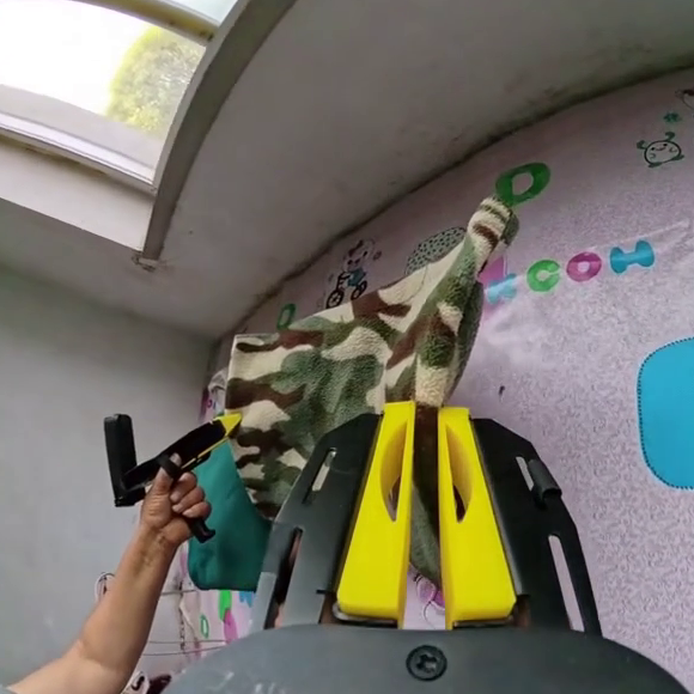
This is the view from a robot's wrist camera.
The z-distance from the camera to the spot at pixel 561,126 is 435 mm.
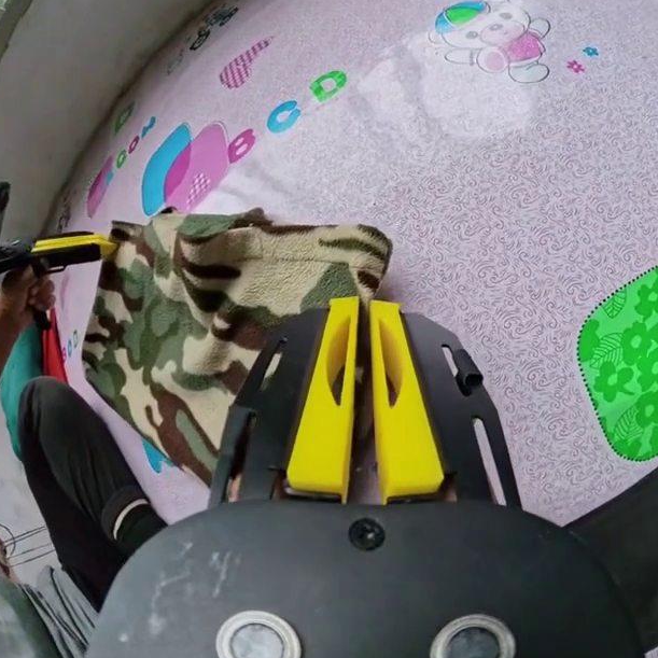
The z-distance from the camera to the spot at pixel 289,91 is 298 mm.
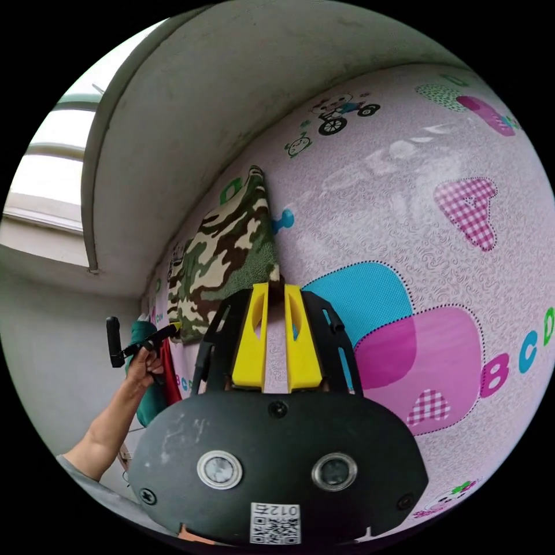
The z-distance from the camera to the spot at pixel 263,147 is 346 mm.
